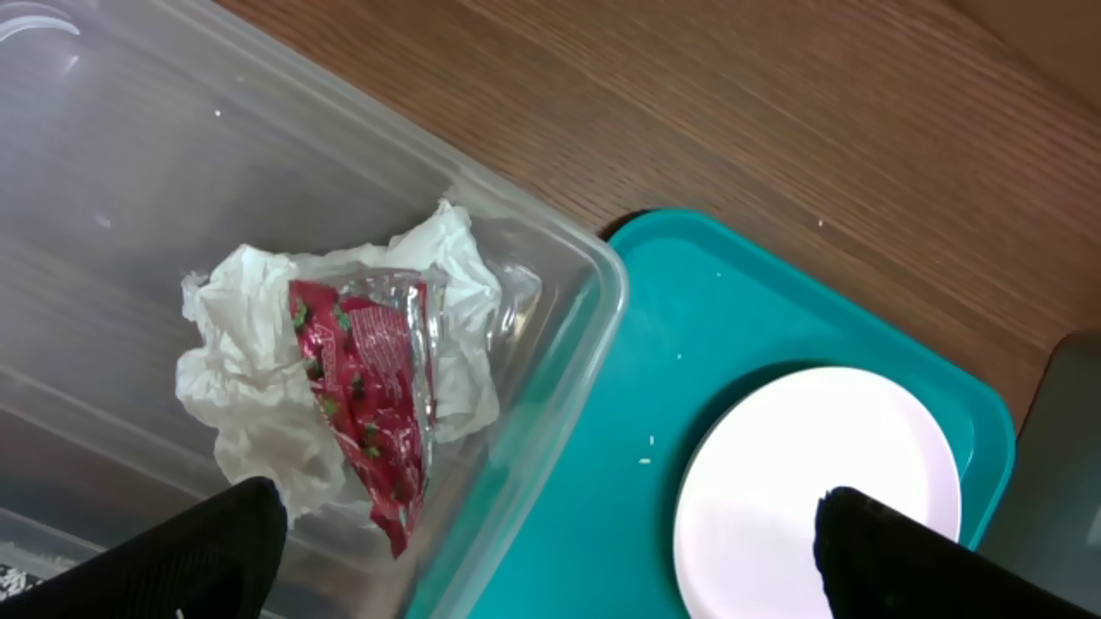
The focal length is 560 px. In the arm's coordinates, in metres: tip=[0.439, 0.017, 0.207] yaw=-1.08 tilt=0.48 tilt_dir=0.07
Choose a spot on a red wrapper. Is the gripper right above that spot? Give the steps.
Red wrapper: pixel (369, 318)
Spot straight below the gripper: (474, 372)
Error right in the image ≈ -0.046 m
Error up in the image ≈ 0.027 m
Image right, in the arm's axes = (cos(yaw), sin(yaw)) = (cos(-1.08), sin(-1.08)) = (0.471, -0.882)
Image up, in the arm's axes = (-sin(yaw), cos(yaw)) = (0.882, 0.471)
Move = error right × image right + error up × image up = -0.046 × (0.471, -0.882) + 0.027 × (0.882, 0.471) = (0.002, 0.053) m
Goal = tip + move = (0.439, 0.017) + (0.002, 0.053) = (0.441, 0.070) m
Distance to move = √(0.002² + 0.053²) = 0.053 m
Lined up (within 0.02 m)? 0.053 ≥ 0.02, so no
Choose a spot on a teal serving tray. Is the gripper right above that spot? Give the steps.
Teal serving tray: pixel (731, 320)
Spot straight below the gripper: (474, 372)
Error right in the image ≈ 0.153 m
Error up in the image ≈ 0.024 m
Image right, in the arm's axes = (cos(yaw), sin(yaw)) = (cos(-1.08), sin(-1.08)) = (0.471, -0.882)
Image up, in the arm's axes = (-sin(yaw), cos(yaw)) = (0.882, 0.471)
Move = error right × image right + error up × image up = 0.153 × (0.471, -0.882) + 0.024 × (0.882, 0.471) = (0.093, -0.124) m
Goal = tip + move = (0.439, 0.017) + (0.093, -0.124) = (0.532, -0.107) m
Distance to move = √(0.093² + (-0.124)²) = 0.155 m
Lined up (within 0.02 m)? 0.155 ≥ 0.02, so no
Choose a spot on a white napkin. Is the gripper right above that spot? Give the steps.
White napkin: pixel (243, 386)
Spot straight below the gripper: (474, 372)
Error right in the image ≈ -0.102 m
Error up in the image ≈ -0.004 m
Image right, in the arm's axes = (cos(yaw), sin(yaw)) = (cos(-1.08), sin(-1.08)) = (0.471, -0.882)
Image up, in the arm's axes = (-sin(yaw), cos(yaw)) = (0.882, 0.471)
Move = error right × image right + error up × image up = -0.102 × (0.471, -0.882) + (-0.004) × (0.882, 0.471) = (-0.052, 0.088) m
Goal = tip + move = (0.439, 0.017) + (-0.052, 0.088) = (0.387, 0.105) m
Distance to move = √((-0.052)² + 0.088²) = 0.102 m
Lined up (within 0.02 m)? 0.102 ≥ 0.02, so no
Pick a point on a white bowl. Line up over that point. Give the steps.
White bowl: pixel (831, 429)
Spot straight below the gripper: (474, 372)
Error right in the image ≈ 0.218 m
Error up in the image ≈ -0.042 m
Image right, in the arm's axes = (cos(yaw), sin(yaw)) = (cos(-1.08), sin(-1.08)) = (0.471, -0.882)
Image up, in the arm's axes = (-sin(yaw), cos(yaw)) = (0.882, 0.471)
Move = error right × image right + error up × image up = 0.218 × (0.471, -0.882) + (-0.042) × (0.882, 0.471) = (0.066, -0.212) m
Goal = tip + move = (0.439, 0.017) + (0.066, -0.212) = (0.505, -0.195) m
Distance to move = √(0.066² + (-0.212)²) = 0.222 m
Lined up to begin with (within 0.02 m)? 0.222 ≥ 0.02, so no
